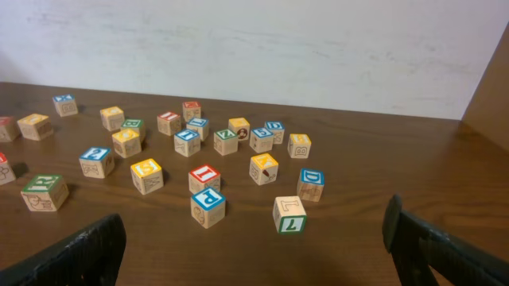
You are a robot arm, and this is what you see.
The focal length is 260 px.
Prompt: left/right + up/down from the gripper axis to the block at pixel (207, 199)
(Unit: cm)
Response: Left 5.1 centimetres, down 11.0 centimetres

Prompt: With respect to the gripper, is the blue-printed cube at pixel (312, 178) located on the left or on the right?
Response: Right

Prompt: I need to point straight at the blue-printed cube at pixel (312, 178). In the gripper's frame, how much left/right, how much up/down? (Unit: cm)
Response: Right 7.9 centimetres, down 11.6 centimetres

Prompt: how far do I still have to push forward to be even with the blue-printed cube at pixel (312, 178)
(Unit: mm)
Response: 222 millimetres

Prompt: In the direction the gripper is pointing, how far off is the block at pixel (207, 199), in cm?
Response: 16.7 centimetres

